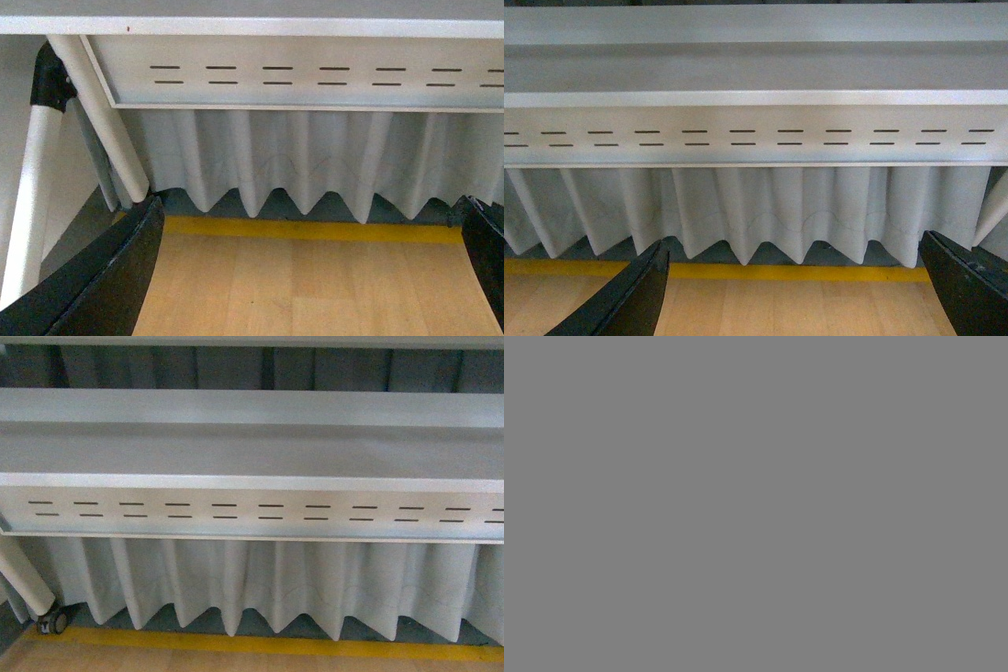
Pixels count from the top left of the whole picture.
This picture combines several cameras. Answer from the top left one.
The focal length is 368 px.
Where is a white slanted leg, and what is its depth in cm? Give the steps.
Position in the image: (103, 126)
Edges: (90, 120), (114, 108)
Apparent size = √((114 - 90)² + (120 - 108)²) = 27 px
Real size ≈ 4.2 cm
Distance = focal length · real size / apparent size = 368 · 4.2 / 27 = 57.2 cm
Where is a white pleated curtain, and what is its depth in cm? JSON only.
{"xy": [327, 159], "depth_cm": 76.3}
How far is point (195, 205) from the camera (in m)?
0.852
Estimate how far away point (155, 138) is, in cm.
73.2
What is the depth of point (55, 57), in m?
0.498
